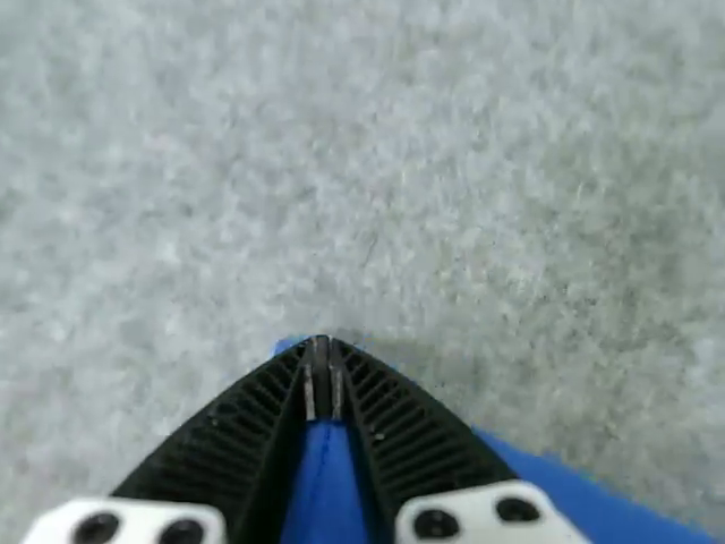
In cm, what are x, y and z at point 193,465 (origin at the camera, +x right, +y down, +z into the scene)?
(-2.6, 3.4, 8.7)

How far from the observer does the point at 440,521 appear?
0.245ft

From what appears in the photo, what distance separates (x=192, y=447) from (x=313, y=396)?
0.108 feet

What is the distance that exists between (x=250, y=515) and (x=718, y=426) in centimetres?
14.1

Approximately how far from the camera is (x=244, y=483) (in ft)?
0.275

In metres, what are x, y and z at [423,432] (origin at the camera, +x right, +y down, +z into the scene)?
(0.014, 0.031, 0.096)

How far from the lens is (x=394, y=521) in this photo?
7.6 cm

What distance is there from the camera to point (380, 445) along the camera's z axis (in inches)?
3.64

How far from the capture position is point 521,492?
7.8 centimetres

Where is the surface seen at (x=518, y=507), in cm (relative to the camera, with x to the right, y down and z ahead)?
(2.5, 3.6, 7.7)

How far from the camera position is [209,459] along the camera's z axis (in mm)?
88

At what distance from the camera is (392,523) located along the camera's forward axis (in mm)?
76

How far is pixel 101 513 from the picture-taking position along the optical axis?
74 millimetres

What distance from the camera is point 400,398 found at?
105mm

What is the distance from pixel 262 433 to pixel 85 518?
0.031 m
